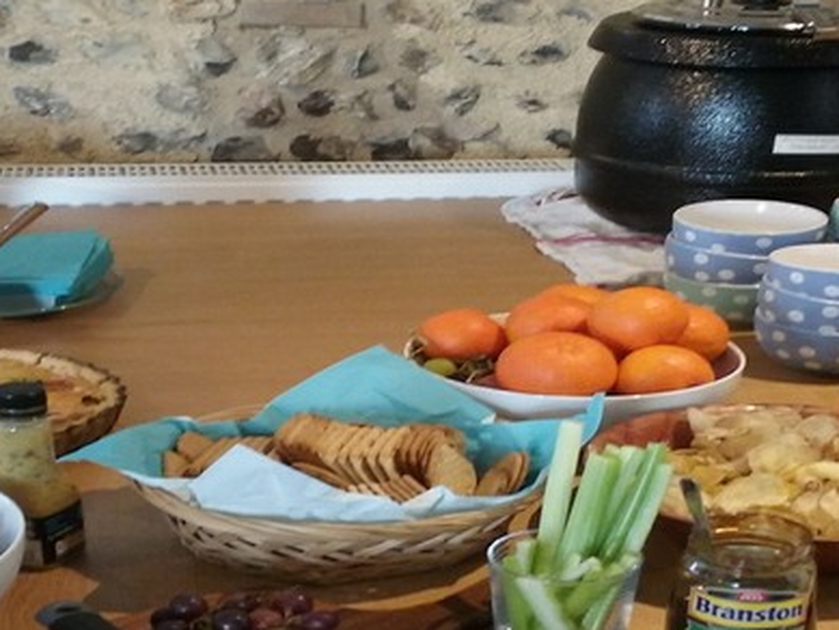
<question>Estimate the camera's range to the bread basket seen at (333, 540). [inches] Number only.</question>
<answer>50.5</answer>
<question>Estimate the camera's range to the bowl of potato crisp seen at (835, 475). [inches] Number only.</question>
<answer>54.0</answer>
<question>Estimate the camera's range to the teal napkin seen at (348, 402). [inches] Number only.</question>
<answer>57.3</answer>
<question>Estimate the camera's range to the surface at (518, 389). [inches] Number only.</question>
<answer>60.0</answer>
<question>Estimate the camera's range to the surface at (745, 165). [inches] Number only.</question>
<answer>79.1</answer>
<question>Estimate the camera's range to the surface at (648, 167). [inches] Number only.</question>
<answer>80.9</answer>
